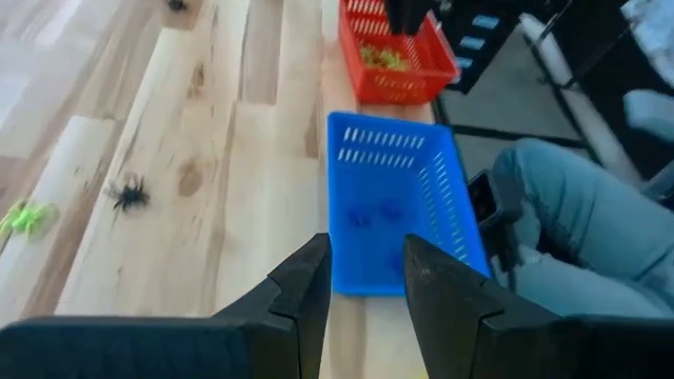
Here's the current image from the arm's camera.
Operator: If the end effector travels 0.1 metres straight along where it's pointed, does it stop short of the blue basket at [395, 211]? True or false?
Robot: true
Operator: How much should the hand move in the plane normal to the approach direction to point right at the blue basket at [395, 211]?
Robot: right by 0.042 metres, down by 0.071 metres
